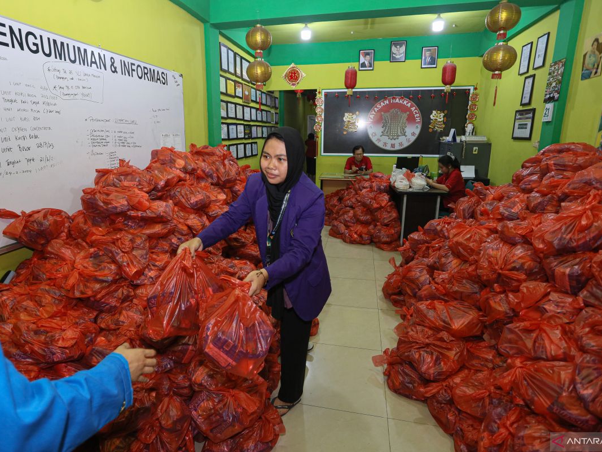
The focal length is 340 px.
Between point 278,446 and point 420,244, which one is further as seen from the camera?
point 420,244

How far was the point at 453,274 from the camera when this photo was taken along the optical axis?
7.48 feet

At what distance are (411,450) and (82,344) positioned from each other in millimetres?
1694

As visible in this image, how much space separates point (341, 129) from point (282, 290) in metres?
6.22

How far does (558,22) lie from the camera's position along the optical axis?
3852 millimetres

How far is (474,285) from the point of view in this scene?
2148 millimetres

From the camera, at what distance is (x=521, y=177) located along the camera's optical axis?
259 cm

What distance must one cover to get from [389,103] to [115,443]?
23.1 feet

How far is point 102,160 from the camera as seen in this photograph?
8.54ft

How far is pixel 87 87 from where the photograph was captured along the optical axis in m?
2.39

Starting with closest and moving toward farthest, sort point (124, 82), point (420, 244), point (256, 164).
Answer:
point (124, 82), point (420, 244), point (256, 164)

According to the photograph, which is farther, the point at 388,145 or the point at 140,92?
the point at 388,145

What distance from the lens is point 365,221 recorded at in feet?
16.4

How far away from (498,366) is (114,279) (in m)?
2.09

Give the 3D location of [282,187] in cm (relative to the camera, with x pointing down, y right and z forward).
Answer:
(-18, -9, 162)

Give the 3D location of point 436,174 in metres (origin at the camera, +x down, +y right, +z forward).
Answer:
(-0.98, 2.58, 6.59)

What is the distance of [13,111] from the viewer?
1.89 m

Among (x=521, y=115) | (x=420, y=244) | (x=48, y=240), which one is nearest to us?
(x=48, y=240)

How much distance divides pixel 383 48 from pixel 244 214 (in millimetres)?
6334

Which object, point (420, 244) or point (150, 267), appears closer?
point (150, 267)

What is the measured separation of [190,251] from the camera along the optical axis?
58.6 inches

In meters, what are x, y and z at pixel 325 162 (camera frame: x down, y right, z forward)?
(-1.42, 0.55, 7.62)

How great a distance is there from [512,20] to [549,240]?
252 cm
